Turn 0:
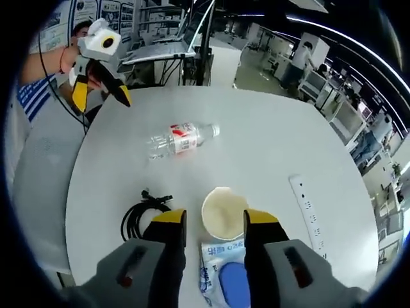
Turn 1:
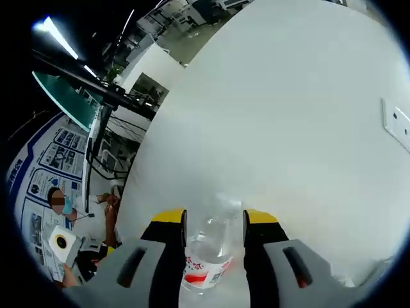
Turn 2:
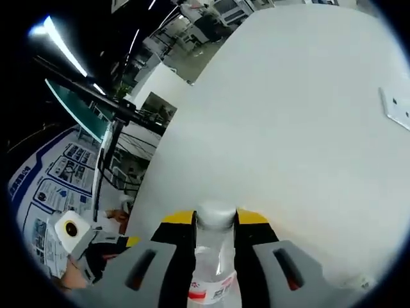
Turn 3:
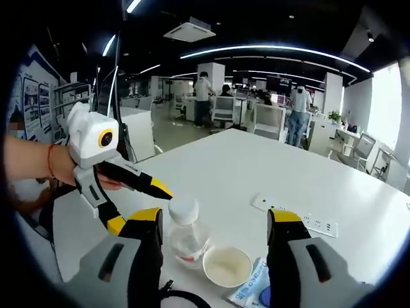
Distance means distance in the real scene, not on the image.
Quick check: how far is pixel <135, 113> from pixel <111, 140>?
182.6 cm.
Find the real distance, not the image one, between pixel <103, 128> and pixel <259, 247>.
34.6 cm.
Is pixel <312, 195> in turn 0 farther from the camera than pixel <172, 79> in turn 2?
Nope.
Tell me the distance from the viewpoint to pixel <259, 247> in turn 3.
22.1 cm.
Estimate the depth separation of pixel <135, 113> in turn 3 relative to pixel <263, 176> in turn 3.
116.7 cm.
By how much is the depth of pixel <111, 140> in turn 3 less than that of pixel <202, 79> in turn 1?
12.5 cm.
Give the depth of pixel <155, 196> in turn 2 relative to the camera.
28.4 cm.
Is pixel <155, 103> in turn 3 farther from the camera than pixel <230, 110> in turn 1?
Yep.
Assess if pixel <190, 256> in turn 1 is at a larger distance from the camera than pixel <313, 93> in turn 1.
Nope.
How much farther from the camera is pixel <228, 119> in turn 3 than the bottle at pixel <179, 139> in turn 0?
254.2 cm.
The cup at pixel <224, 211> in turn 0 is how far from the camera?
17.5 cm.
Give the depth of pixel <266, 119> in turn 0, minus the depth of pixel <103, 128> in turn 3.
33.4 cm.
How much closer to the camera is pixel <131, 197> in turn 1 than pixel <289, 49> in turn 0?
277.5 cm.
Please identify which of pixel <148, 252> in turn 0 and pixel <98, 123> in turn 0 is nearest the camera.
Pixel <148, 252> in turn 0.
